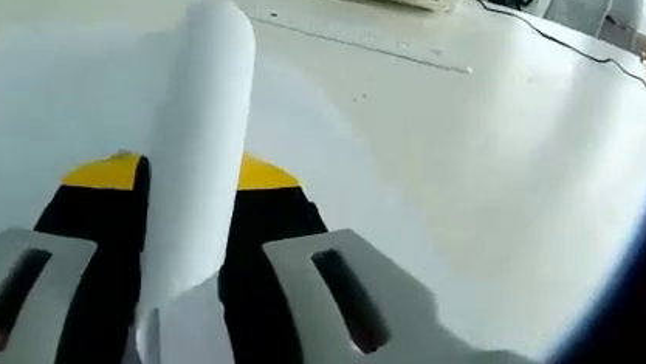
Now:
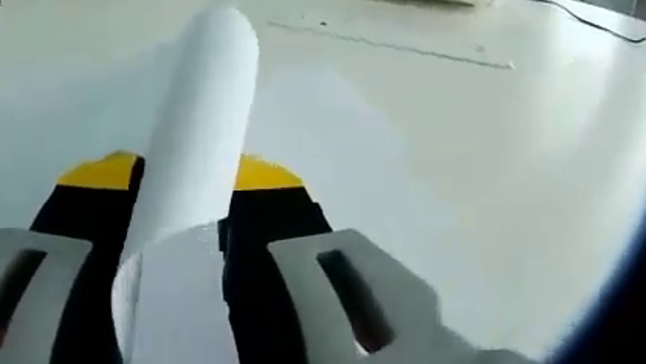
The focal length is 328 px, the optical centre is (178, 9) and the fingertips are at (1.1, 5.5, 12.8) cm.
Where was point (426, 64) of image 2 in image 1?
[387, 64]
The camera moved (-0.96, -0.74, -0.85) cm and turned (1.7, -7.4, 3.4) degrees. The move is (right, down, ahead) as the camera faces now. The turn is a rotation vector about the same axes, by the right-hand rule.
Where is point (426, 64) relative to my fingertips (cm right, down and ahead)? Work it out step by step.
Match in image 1: (387, 64)
Lens distortion: too large to triangulate
Depth by eye ≈ 23.7 cm
Right of the camera ≈ 23.0 cm
Down from the camera ≈ 5.1 cm
Offset = (right, down, depth) - fingertips = (23.0, 5.1, 23.7) - (1.1, 5.5, 12.8) = (21.9, -0.4, 10.9) cm
Between the fingers? no
